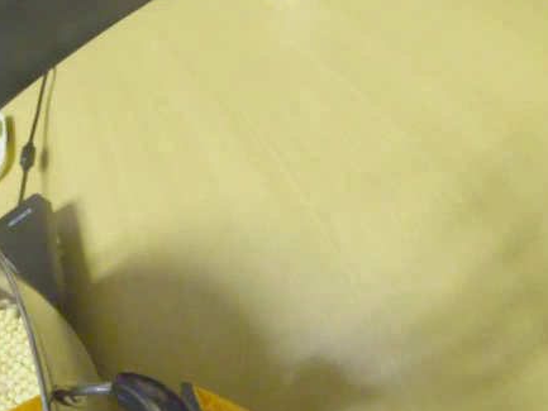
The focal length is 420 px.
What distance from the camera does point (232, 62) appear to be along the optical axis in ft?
1.42

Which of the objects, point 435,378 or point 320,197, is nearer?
point 435,378

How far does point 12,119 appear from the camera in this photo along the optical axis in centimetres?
54.4

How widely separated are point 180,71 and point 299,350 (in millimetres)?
368

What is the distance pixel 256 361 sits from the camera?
0.913ft

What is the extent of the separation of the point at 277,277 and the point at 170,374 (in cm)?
12.2

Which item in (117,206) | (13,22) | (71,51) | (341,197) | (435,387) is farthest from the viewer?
(71,51)

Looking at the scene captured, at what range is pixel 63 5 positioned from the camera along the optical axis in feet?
1.59

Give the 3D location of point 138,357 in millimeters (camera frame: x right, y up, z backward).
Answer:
(-107, -146, -307)

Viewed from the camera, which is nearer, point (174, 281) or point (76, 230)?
point (174, 281)

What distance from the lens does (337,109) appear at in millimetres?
360

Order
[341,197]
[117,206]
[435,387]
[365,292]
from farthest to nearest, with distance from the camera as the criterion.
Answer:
[117,206] > [341,197] > [365,292] > [435,387]

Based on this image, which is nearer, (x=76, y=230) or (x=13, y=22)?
(x=76, y=230)

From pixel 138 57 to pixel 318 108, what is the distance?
28.2 cm

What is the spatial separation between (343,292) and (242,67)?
0.28 metres

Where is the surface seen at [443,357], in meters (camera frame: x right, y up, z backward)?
(0.124, -0.106, -0.242)

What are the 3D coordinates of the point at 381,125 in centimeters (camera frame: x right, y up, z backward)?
(9.6, 7.5, -33.8)

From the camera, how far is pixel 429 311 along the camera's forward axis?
260 millimetres

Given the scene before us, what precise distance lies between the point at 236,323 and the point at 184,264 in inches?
3.01

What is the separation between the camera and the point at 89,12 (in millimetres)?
519

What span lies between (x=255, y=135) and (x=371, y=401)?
26.9 centimetres

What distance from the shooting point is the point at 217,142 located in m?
0.39

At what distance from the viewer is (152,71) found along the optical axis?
1.556 feet
